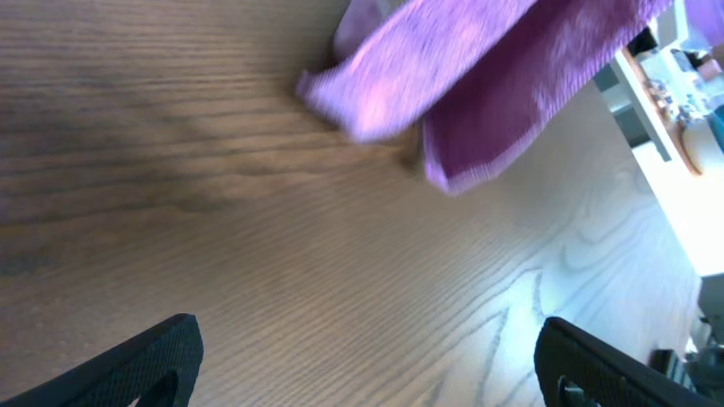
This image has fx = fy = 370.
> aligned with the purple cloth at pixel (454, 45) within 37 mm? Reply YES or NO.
NO
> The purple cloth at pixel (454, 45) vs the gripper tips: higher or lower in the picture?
The purple cloth at pixel (454, 45) is higher in the picture.
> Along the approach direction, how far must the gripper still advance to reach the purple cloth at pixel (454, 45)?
Around 7 in to go.
